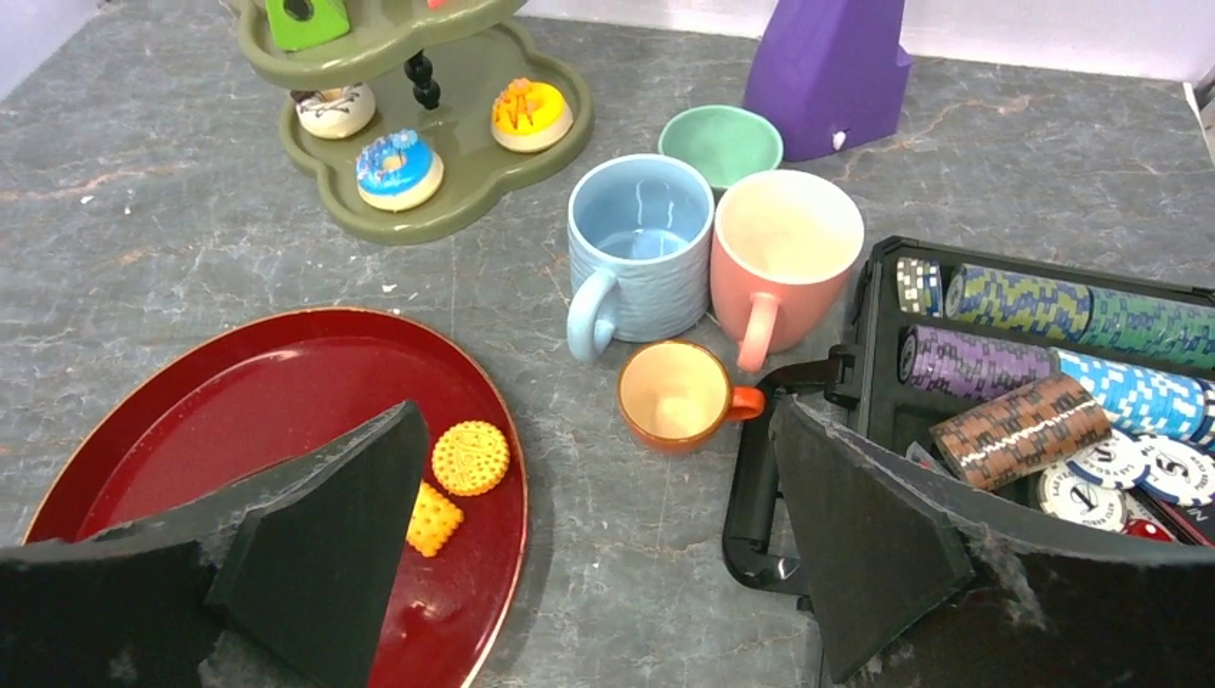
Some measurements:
**Question:** Someone wants to drag the small orange cup to the red plate at <244, 417>. Do they drag it right or left in the picture?
**Answer:** Left

**Question:** How should the blue mug at <636, 237> be displaced, using the camera's left/right, up/down and forward/back directions, so that it sits where the red plate at <244, 417> is?
**Answer:** Left by 27.0 cm, then down by 12.8 cm, then back by 2.6 cm

**Question:** Imagine someone sliding the poker chips over to the blue mug. Right or left, in the image?
**Answer:** Left

**Question:** Within the camera frame, is the blue mug situated up or down from the small orange cup?
**Answer:** Up

**Question:** In the displayed image, does the red plate at <244, 417> lie down or up relative to the poker chips?
**Answer:** Down

